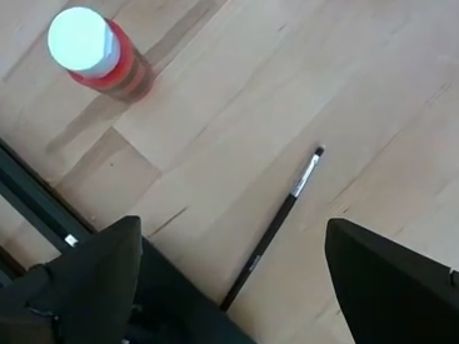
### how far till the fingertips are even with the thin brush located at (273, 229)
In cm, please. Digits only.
14.1

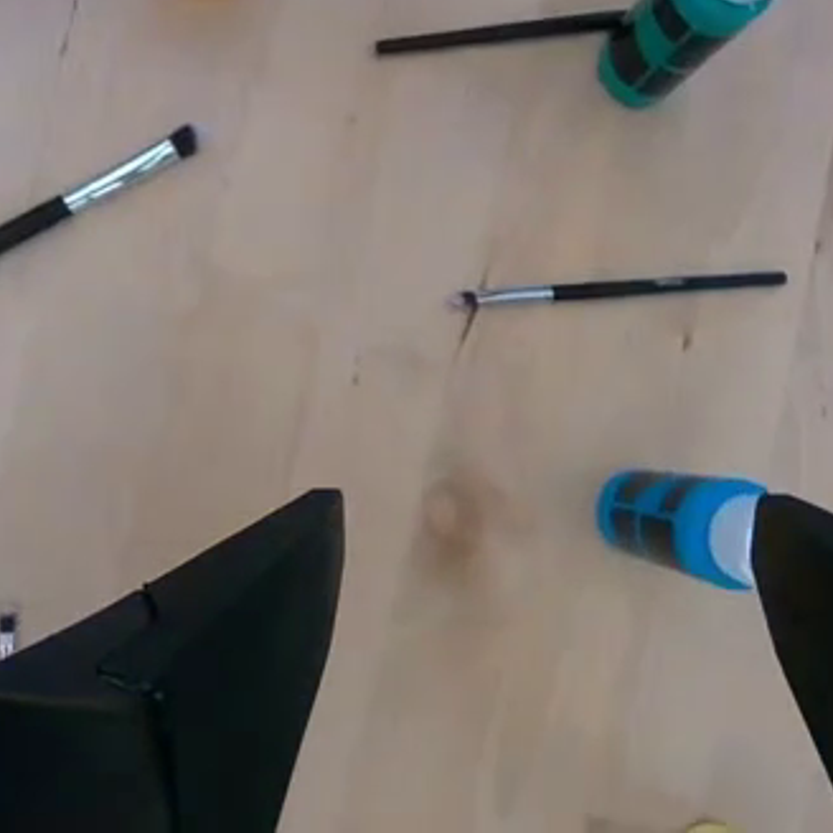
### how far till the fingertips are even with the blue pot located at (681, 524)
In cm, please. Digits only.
12.9

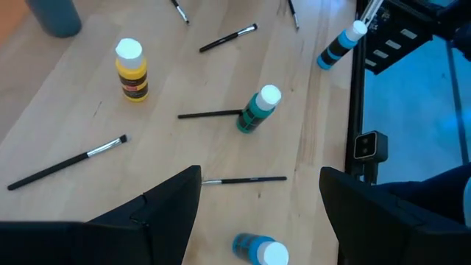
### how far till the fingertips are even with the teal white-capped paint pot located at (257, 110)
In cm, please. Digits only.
20.6

